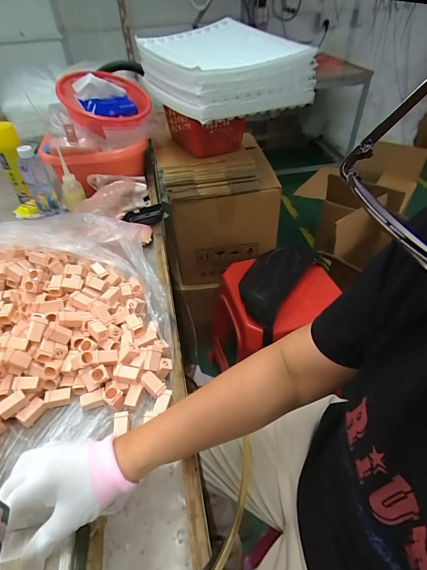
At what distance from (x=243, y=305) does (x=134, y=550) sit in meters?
0.544

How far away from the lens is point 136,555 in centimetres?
35.2

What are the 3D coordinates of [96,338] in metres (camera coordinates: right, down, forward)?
(-0.182, 0.083, 0.506)

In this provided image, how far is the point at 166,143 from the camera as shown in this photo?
0.962 metres

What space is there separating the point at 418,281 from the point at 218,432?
255mm

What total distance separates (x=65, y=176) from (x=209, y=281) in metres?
0.526

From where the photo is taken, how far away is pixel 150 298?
0.528m

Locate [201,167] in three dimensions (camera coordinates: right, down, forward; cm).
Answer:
(-3.1, -31.3, 86.7)

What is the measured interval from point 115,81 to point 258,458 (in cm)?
93.8

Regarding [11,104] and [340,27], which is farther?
[340,27]

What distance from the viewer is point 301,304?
844 millimetres

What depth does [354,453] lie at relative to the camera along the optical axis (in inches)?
11.44

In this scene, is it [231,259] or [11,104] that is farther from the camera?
[11,104]

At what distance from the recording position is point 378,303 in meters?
0.277

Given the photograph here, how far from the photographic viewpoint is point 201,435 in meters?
0.360

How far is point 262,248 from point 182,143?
407mm

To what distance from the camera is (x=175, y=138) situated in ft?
3.297

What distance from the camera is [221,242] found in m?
1.002

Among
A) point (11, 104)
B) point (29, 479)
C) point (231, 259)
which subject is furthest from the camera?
point (11, 104)

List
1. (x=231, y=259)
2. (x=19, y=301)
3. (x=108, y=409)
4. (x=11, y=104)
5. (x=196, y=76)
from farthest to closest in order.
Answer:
1. (x=11, y=104)
2. (x=231, y=259)
3. (x=196, y=76)
4. (x=19, y=301)
5. (x=108, y=409)

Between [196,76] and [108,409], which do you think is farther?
[196,76]

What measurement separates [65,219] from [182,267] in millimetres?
495

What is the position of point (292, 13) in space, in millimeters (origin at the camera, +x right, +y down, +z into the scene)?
(442, -1511, 1808)
